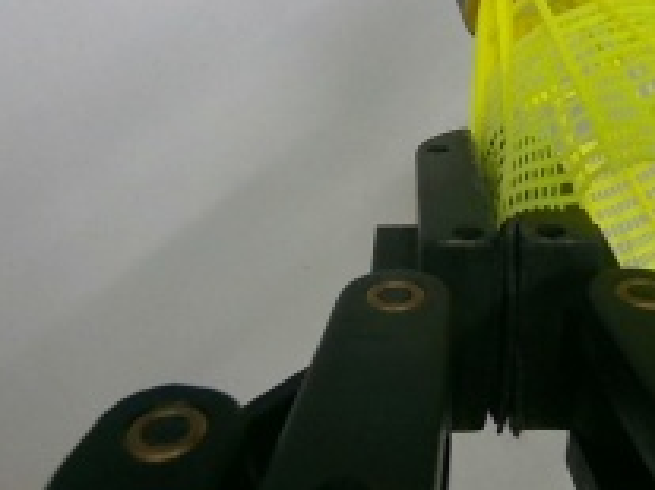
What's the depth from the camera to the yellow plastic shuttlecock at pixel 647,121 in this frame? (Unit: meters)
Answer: 0.082 m from the camera.
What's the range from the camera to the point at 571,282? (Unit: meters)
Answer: Depth: 0.080 m.
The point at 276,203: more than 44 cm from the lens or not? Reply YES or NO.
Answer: NO
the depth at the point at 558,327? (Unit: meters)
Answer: That's 0.081 m.
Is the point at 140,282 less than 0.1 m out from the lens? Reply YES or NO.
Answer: NO
